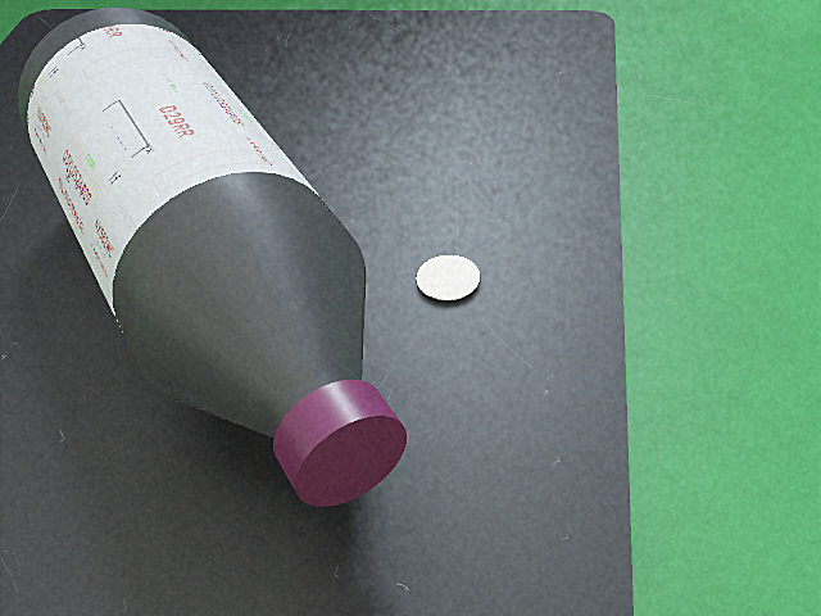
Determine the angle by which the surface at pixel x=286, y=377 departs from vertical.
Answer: 55 degrees
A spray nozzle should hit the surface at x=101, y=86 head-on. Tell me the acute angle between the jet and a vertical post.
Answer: 15 degrees
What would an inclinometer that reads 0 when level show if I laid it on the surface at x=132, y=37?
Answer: 14 degrees
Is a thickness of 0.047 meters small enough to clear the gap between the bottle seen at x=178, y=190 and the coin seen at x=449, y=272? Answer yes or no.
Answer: No
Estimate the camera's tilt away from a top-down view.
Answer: 44 degrees
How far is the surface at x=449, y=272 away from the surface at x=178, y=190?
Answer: 0.102 meters
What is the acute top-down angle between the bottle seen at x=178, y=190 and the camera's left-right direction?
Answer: 60 degrees
